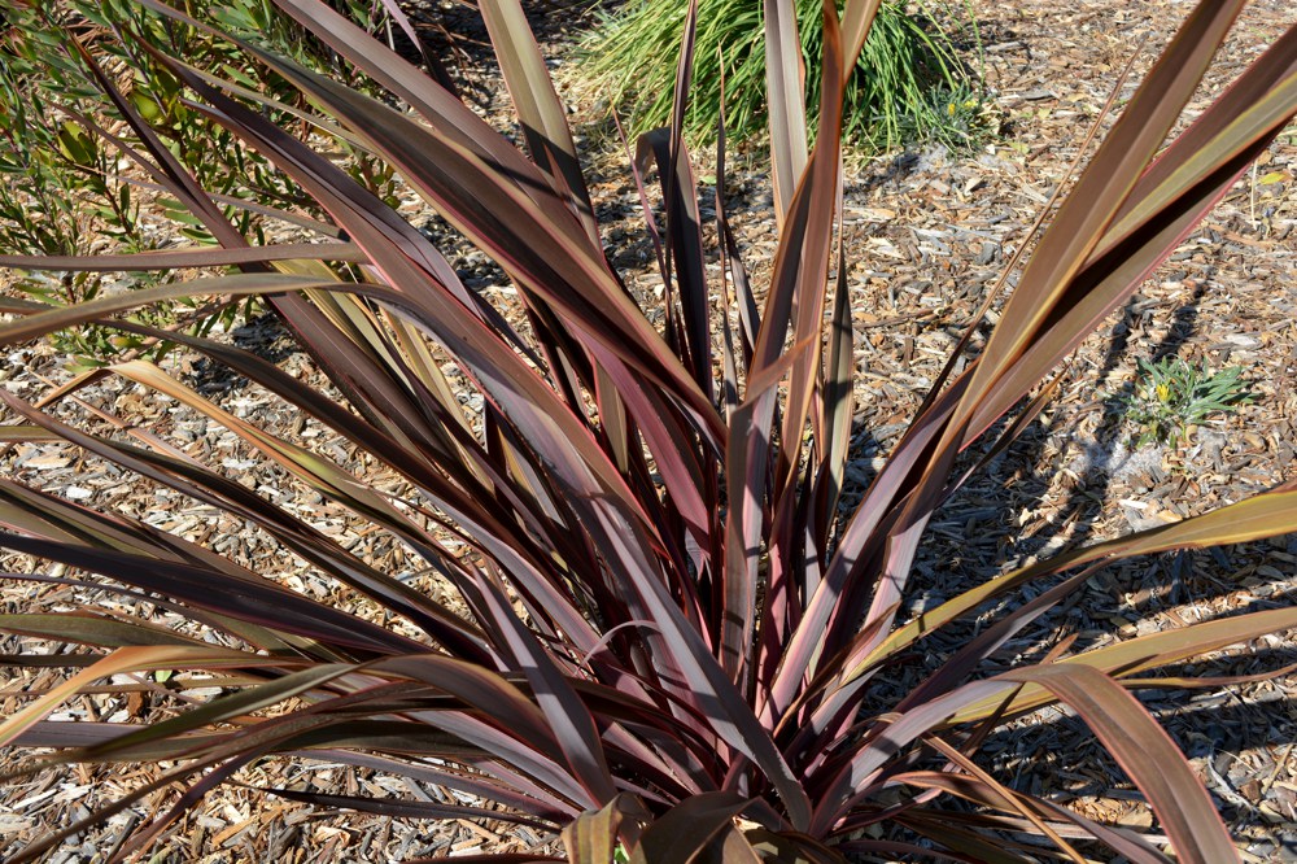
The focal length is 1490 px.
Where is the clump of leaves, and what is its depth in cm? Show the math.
Location: (1180, 398)
Edges: (1126, 413), (1243, 380)
Apparent span = √((1243 − 1126)² + (413 − 380)²) = 122 px
Real span ≈ 18.0 cm
Distance from the camera = focal length × real span / apparent span = 1490 × 18.0 / 122 = 219.8 cm
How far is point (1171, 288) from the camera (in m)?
2.43
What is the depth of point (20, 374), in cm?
250.6
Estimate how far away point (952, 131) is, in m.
2.84
